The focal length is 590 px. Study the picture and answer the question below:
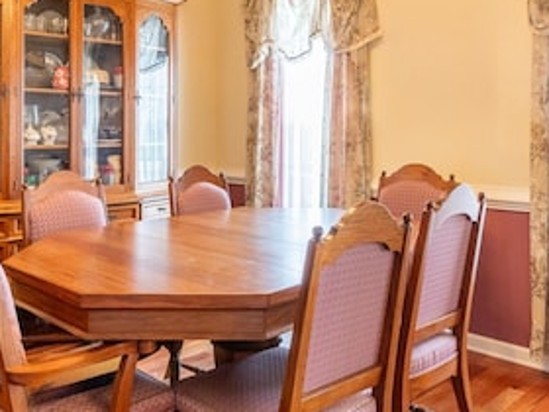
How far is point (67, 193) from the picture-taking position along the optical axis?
247 centimetres

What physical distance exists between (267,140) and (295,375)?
2907mm

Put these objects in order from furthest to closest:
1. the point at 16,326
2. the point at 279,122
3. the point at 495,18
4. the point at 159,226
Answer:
1. the point at 279,122
2. the point at 495,18
3. the point at 159,226
4. the point at 16,326

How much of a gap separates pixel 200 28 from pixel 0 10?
1.82m

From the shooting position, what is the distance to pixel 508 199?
318 cm

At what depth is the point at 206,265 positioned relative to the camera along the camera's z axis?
5.92 feet

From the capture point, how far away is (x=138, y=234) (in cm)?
229

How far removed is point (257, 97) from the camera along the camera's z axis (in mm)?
4195

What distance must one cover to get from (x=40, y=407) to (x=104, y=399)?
0.16 meters

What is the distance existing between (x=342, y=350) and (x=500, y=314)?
81.4 inches

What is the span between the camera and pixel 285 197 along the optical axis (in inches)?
164

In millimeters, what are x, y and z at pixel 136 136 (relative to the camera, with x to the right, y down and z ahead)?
(-889, -448, 3641)

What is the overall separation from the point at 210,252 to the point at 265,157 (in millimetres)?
2253

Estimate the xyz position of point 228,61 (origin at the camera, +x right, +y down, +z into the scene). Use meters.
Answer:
(-0.37, -1.15, 4.53)

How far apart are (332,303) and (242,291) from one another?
244 mm

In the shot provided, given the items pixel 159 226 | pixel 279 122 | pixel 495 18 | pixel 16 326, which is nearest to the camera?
pixel 16 326

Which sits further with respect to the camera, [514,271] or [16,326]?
[514,271]

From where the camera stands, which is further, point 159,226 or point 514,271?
point 514,271

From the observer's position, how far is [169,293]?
1.49 metres

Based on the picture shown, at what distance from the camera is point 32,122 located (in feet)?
10.4

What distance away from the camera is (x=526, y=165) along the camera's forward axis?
3.12m

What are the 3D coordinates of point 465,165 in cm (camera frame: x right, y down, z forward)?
(103, -24, 334)

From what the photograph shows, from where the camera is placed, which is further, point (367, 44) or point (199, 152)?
point (199, 152)
